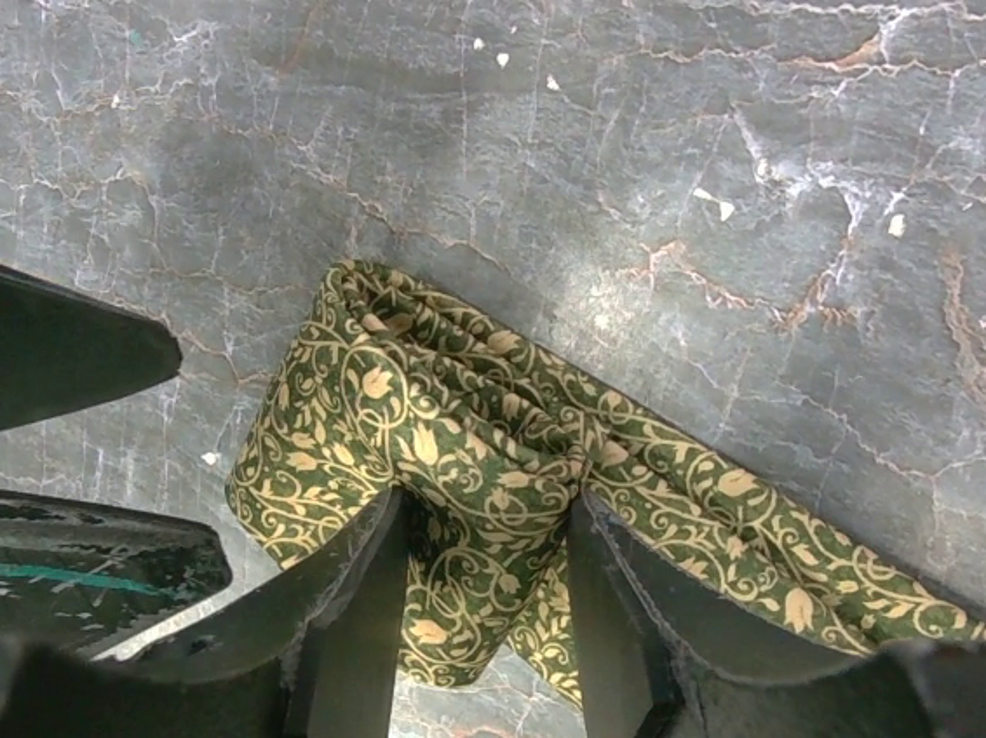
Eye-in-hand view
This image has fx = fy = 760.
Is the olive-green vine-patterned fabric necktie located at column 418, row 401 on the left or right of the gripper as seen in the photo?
left
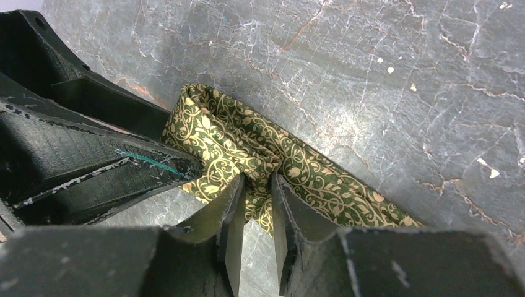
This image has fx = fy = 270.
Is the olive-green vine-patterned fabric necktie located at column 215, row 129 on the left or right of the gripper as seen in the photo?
left
